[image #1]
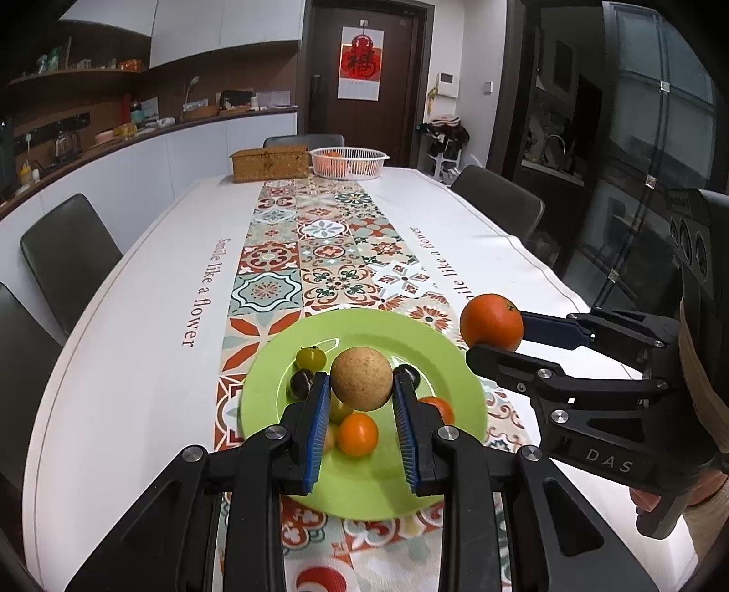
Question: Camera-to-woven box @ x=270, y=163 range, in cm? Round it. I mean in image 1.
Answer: ~78 centimeters

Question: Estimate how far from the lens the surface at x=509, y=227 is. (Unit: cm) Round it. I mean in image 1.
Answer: ~61 centimeters

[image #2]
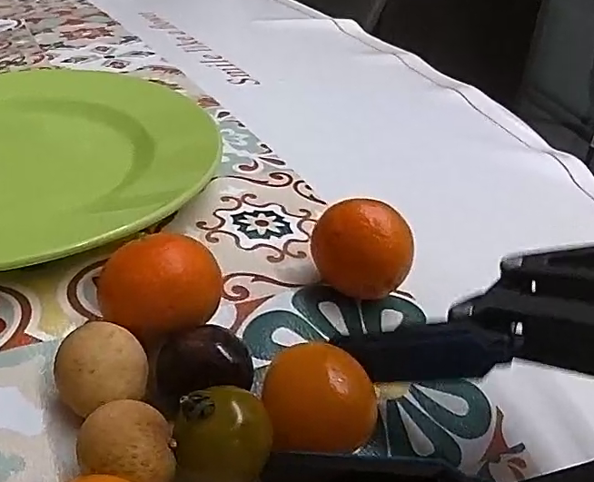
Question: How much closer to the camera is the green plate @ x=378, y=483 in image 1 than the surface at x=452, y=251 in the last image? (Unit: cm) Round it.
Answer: 9 centimeters

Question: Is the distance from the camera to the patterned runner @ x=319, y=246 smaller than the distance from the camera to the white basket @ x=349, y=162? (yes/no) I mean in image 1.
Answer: yes

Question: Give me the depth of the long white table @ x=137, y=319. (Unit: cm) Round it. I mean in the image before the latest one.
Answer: ~31 centimeters

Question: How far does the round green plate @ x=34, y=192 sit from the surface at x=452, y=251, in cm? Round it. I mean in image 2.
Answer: ~20 centimeters

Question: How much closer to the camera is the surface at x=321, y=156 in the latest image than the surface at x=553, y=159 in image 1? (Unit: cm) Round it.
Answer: 174 centimeters

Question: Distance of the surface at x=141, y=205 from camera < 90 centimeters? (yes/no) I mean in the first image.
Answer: no

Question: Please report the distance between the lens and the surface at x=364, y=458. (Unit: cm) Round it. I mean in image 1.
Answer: ~20 centimeters

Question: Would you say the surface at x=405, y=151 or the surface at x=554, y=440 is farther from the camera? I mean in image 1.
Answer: the surface at x=405, y=151

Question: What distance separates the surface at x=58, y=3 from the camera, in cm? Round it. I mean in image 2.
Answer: ~64 centimeters

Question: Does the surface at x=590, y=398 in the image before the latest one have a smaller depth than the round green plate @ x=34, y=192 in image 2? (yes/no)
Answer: yes

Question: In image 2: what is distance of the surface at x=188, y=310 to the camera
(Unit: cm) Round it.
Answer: ~17 centimeters

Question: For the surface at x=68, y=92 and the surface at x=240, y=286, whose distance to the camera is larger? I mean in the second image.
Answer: the surface at x=68, y=92

